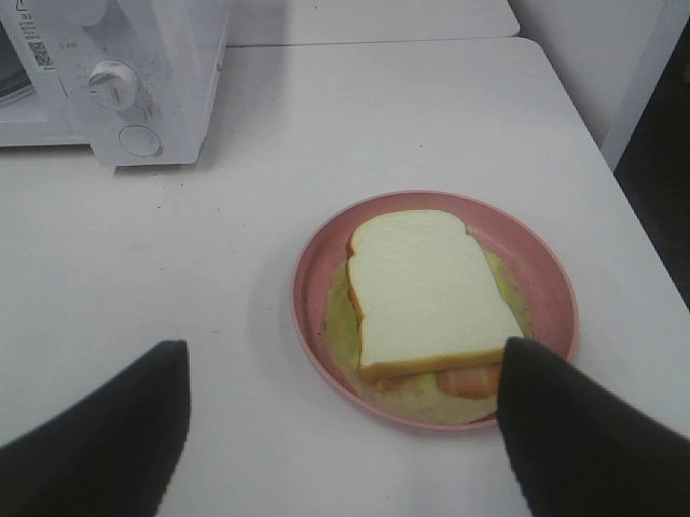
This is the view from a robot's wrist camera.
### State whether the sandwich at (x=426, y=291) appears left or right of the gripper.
right

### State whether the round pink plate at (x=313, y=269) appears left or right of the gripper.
left

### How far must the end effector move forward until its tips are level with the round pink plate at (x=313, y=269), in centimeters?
29.6 centimeters

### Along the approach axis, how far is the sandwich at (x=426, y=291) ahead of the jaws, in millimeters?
235 millimeters

